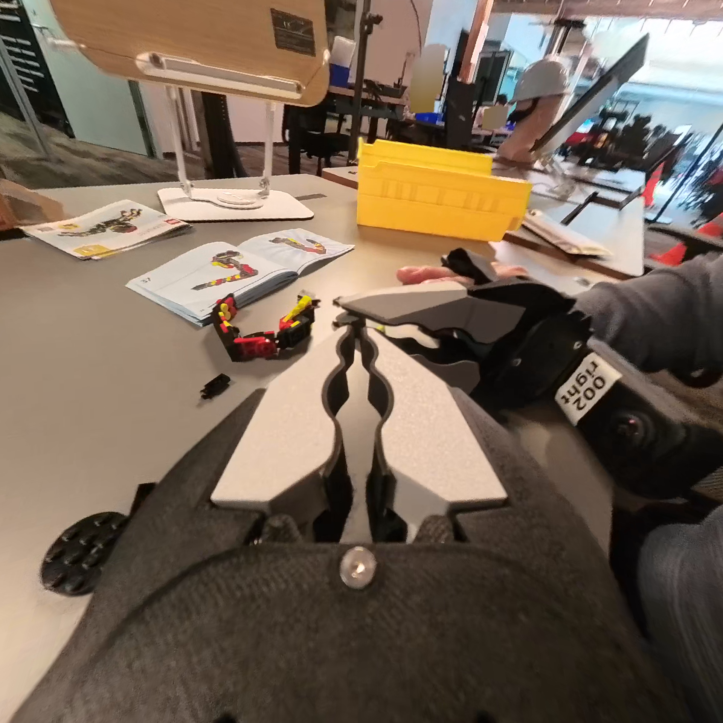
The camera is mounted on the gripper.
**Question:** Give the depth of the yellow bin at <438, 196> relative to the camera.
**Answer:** The range from the camera to the yellow bin at <438, 196> is 496 mm.

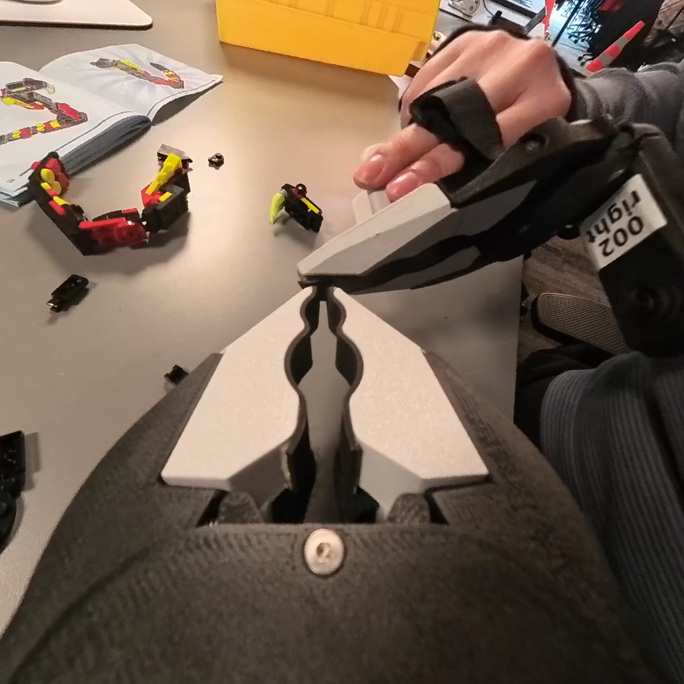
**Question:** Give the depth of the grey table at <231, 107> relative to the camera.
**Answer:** The range from the camera to the grey table at <231, 107> is 317 mm.

